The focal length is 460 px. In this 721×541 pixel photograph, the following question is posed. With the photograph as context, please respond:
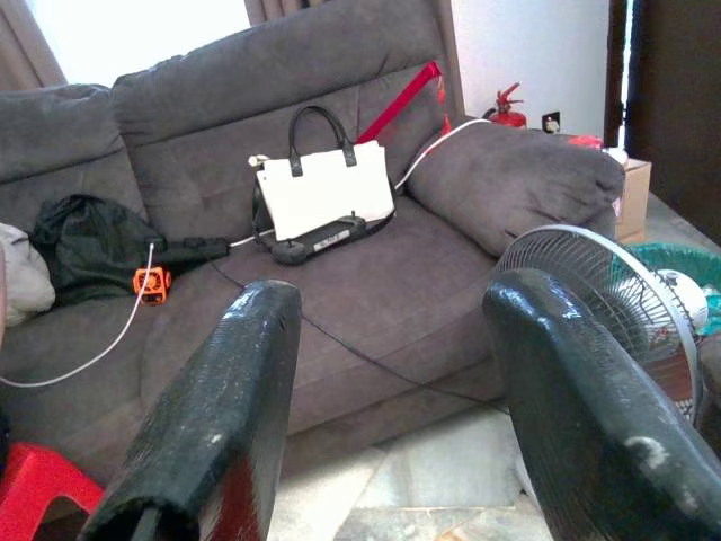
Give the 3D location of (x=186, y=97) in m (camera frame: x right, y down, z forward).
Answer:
(-0.429, -0.427, 1.129)

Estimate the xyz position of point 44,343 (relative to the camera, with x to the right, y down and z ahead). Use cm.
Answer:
(-61.9, 14.3, 89.7)

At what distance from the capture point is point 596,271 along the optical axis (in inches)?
21.88

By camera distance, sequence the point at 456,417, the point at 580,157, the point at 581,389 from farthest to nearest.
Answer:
the point at 456,417
the point at 580,157
the point at 581,389

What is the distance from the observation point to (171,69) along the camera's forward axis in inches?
45.07

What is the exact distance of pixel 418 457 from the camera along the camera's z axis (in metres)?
0.99

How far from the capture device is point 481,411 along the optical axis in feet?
3.44

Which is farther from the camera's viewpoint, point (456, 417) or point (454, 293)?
point (456, 417)

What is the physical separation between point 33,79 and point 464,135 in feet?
4.02

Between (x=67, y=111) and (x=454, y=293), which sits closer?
(x=454, y=293)

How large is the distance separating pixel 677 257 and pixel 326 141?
0.84m

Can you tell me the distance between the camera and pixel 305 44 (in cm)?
113.5

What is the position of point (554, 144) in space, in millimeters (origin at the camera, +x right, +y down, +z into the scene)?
(365, -235, 851)

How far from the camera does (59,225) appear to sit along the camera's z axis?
1037mm

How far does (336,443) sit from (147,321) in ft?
1.50

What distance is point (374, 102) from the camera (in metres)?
1.16

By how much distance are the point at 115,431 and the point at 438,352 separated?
57.3 centimetres

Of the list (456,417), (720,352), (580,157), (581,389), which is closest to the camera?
(581,389)

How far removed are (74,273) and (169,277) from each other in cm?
20.7

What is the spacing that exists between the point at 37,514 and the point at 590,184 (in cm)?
98.5

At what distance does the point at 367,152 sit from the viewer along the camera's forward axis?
3.423ft

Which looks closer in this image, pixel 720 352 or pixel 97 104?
pixel 720 352

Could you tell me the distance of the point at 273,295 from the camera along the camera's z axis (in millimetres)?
87
